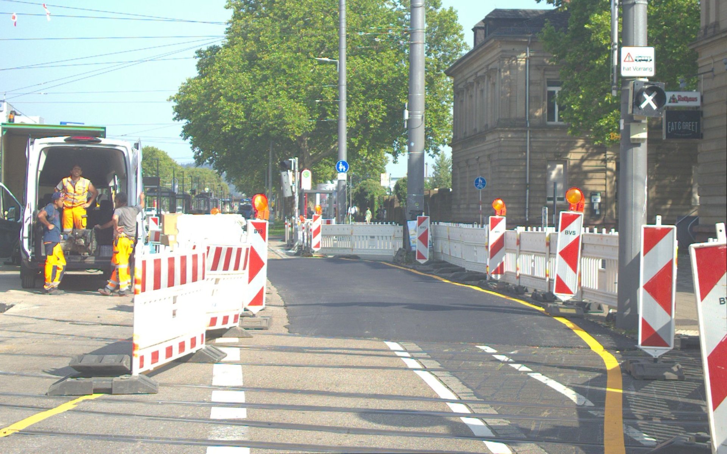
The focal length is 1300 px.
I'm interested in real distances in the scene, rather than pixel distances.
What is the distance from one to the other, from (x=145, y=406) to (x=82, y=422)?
705mm

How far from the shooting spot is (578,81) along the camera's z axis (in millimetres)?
57267

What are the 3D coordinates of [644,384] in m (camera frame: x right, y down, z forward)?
(2.30, 1.31, 10.54)

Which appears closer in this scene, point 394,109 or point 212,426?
point 212,426

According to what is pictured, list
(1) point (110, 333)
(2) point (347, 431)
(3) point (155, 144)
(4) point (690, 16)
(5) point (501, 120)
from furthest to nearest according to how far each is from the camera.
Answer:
(5) point (501, 120) > (4) point (690, 16) > (3) point (155, 144) > (1) point (110, 333) > (2) point (347, 431)

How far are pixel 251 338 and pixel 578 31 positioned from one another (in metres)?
45.4

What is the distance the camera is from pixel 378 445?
7.88 metres

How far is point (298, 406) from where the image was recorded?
9282 millimetres

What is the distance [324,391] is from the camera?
997cm

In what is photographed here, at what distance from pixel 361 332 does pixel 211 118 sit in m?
65.6

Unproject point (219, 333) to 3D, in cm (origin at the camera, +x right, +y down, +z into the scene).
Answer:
(-155, 121, 1424)

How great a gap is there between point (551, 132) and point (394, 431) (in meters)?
55.5

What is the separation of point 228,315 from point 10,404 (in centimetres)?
440

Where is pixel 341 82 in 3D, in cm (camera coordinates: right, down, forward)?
(-114, -805, 7521)

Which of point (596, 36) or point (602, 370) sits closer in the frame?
point (602, 370)

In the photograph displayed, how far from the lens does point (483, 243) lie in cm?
2743

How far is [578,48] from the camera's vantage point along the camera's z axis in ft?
191

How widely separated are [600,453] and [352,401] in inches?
94.7

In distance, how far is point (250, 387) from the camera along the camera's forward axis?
10249 mm

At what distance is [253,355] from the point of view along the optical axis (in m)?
12.4

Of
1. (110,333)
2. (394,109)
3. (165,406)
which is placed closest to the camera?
(165,406)

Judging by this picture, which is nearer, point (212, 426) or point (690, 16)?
point (212, 426)

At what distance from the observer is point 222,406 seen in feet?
30.5
